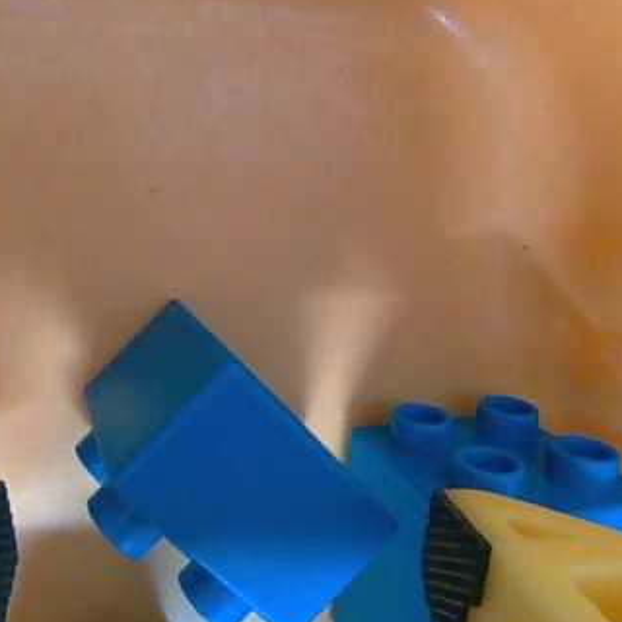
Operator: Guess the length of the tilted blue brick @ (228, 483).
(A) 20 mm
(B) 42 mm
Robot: (B) 42 mm
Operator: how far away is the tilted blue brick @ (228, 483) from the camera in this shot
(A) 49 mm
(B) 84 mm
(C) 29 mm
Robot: (B) 84 mm
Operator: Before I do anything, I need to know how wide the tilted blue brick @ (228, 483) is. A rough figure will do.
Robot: 20 mm.
